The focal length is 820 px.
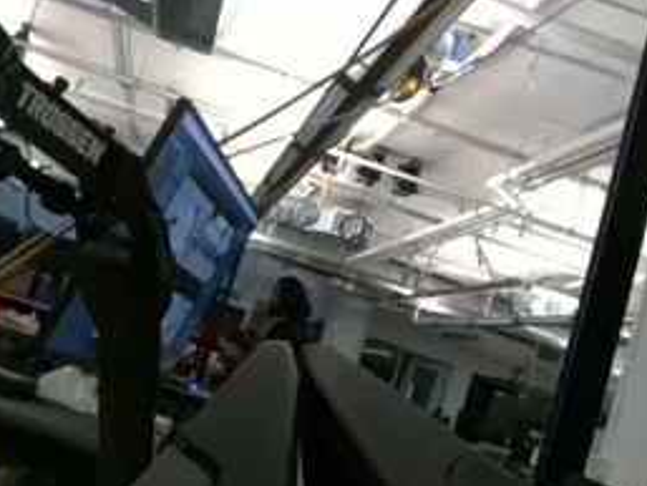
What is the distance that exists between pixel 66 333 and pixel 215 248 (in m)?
0.438

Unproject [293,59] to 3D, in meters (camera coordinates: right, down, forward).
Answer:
(-0.182, -1.015, 4.520)

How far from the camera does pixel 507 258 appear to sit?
540.9 cm

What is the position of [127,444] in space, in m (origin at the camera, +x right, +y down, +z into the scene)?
(-0.176, 0.179, 0.711)

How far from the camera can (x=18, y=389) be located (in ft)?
4.200

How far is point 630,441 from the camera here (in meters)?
3.717

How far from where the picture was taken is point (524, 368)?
535.3cm

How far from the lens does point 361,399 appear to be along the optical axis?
0.087 metres

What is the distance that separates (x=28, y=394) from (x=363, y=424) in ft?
4.341

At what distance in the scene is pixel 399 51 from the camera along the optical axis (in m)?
2.945

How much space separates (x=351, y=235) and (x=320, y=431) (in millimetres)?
5283

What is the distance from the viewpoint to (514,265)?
5.415m

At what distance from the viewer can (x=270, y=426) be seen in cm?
7.9

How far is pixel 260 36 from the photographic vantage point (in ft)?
14.338

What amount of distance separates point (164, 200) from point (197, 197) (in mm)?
137

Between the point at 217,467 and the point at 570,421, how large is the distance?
2.446ft

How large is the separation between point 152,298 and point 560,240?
4942 millimetres

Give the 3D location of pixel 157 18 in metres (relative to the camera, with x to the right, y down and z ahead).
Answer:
(-0.835, -1.115, 3.982)
